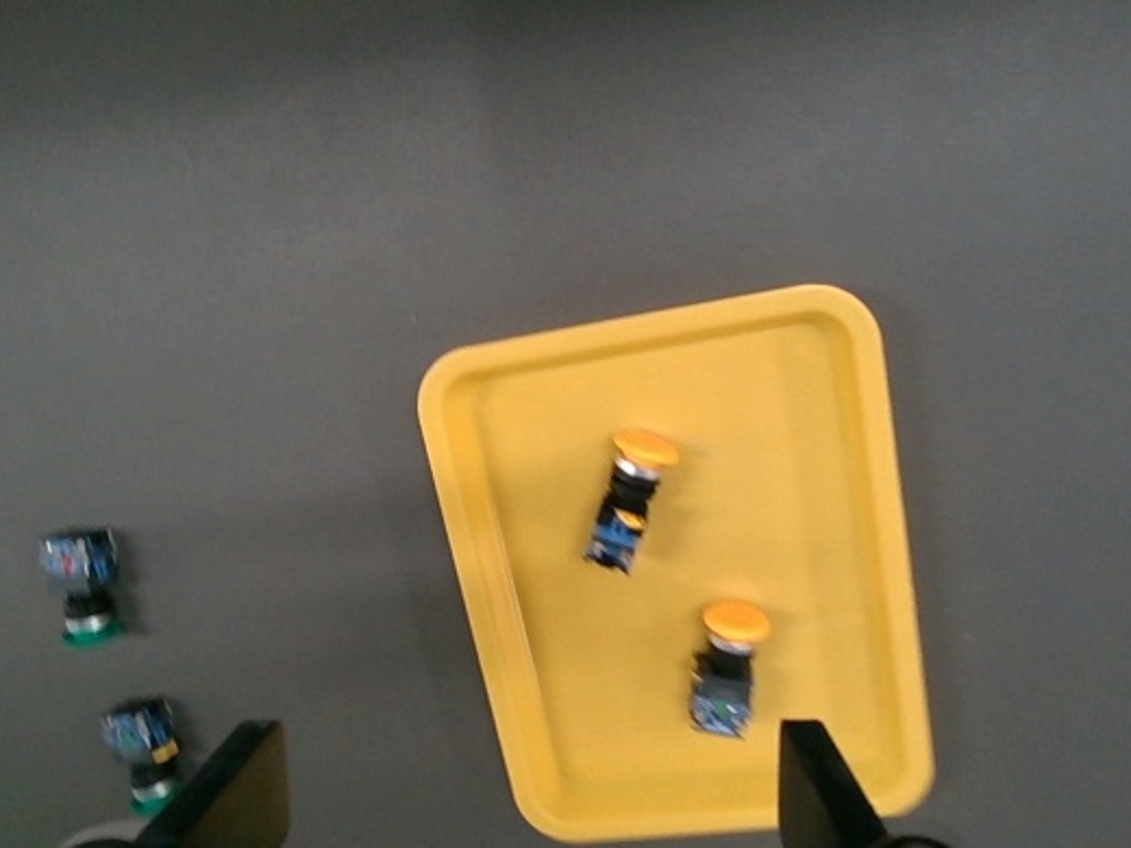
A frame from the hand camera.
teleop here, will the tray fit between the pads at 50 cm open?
yes
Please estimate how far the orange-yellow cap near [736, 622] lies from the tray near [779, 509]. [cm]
about 7.3 cm
